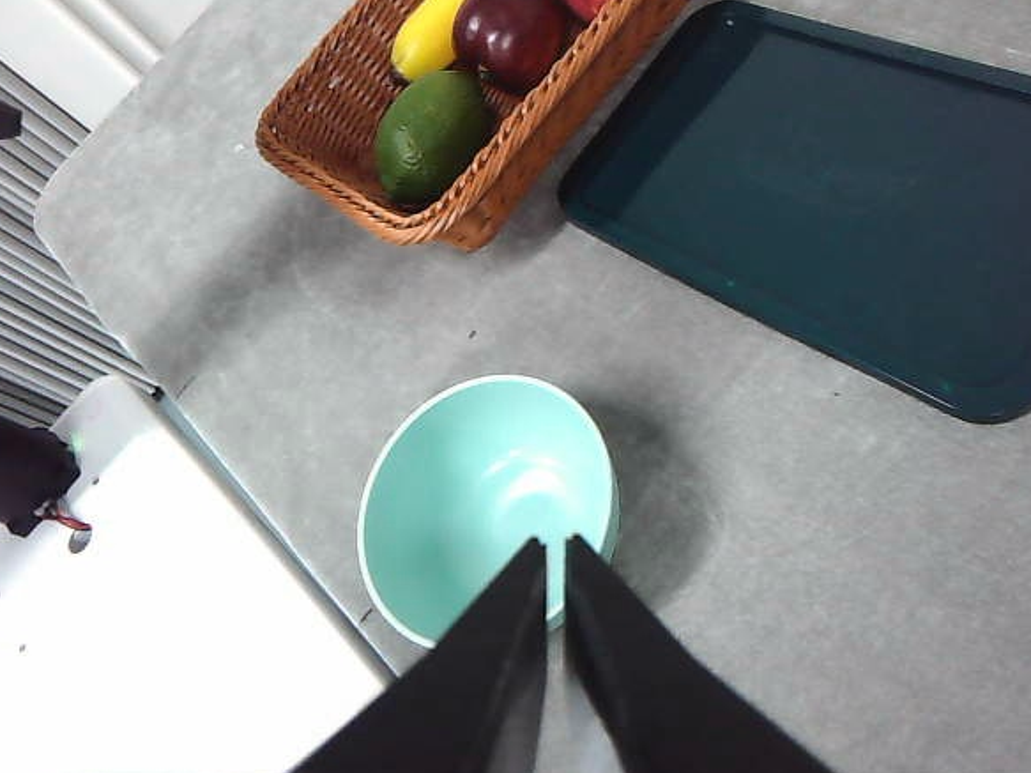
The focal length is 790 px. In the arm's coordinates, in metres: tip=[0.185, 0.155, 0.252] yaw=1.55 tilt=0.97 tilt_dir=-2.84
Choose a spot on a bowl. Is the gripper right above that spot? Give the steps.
Bowl: pixel (485, 499)
Spot straight below the gripper: (803, 731)
Gap right in the image ≈ -0.134 m
Gap up in the image ≈ 0.108 m
Image right, in the arm's axes = (cos(yaw), sin(yaw)) = (cos(1.55), sin(1.55)) = (0.021, 1.000)
Image up, in the arm's axes = (-sin(yaw), cos(yaw)) = (-1.000, 0.021)
Move = gap right * image right + gap up * image up = -0.134 * (0.021, 1.000) + 0.108 * (-1.000, 0.021) = (-0.111, -0.132) m
New position = tip + move = (0.185, 0.155) + (-0.111, -0.132) = (0.074, 0.023) m
Distance to move = sqrt((-0.111)^2 + (-0.132)^2) = 0.172 m
Lined up (within 0.02 m)? 0.172 >= 0.02, so no
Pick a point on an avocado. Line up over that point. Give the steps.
Avocado: pixel (430, 135)
Spot straight below the gripper: (803, 731)
Gap right in the image ≈ -0.154 m
Gap up in the image ≈ 0.316 m
Image right, in the arm's axes = (cos(yaw), sin(yaw)) = (cos(1.55), sin(1.55)) = (0.021, 1.000)
Image up, in the arm's axes = (-sin(yaw), cos(yaw)) = (-1.000, 0.021)
Move = gap right * image right + gap up * image up = -0.154 * (0.021, 1.000) + 0.316 * (-1.000, 0.021) = (-0.319, -0.147) m
New position = tip + move = (0.185, 0.155) + (-0.319, -0.147) = (-0.134, 0.008) m
Distance to move = sqrt((-0.319)^2 + (-0.147)^2) = 0.351 m
Already lined up (within 0.02 m)? 0.351 >= 0.02, so no
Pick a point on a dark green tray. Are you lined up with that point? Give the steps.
Dark green tray: pixel (847, 197)
Spot straight below the gripper: (803, 731)
Gap right in the image ≈ 0.058 m
Gap up in the image ≈ 0.235 m
Image right, in the arm's axes = (cos(yaw), sin(yaw)) = (cos(1.55), sin(1.55)) = (0.021, 1.000)
Image up, in the arm's axes = (-sin(yaw), cos(yaw)) = (-1.000, 0.021)
Move = gap right * image right + gap up * image up = 0.058 * (0.021, 1.000) + 0.235 * (-1.000, 0.021) = (-0.234, 0.063) m
New position = tip + move = (0.185, 0.155) + (-0.234, 0.063) = (-0.049, 0.218) m
Distance to move = sqrt((-0.234)^2 + 0.063^2) = 0.242 m
Lined up (within 0.02 m)? 0.242 >= 0.02, so no
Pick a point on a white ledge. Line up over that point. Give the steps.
White ledge: pixel (131, 641)
Spot straight below the gripper: (803, 731)
Gap right in the image ≈ -0.359 m
Gap up in the image ≈ 0.060 m
Image right, in the arm's axes = (cos(yaw), sin(yaw)) = (cos(1.55), sin(1.55)) = (0.021, 1.000)
Image up, in the arm's axes = (-sin(yaw), cos(yaw)) = (-1.000, 0.021)
Move = gap right * image right + gap up * image up = -0.359 * (0.021, 1.000) + 0.060 * (-1.000, 0.021) = (-0.068, -0.358) m
New position = tip + move = (0.185, 0.155) + (-0.068, -0.358) = (0.117, -0.203) m
Distance to move = sqrt((-0.068)^2 + (-0.358)^2) = 0.364 m
Already lined up (within 0.02 m)? 0.364 >= 0.02, so no
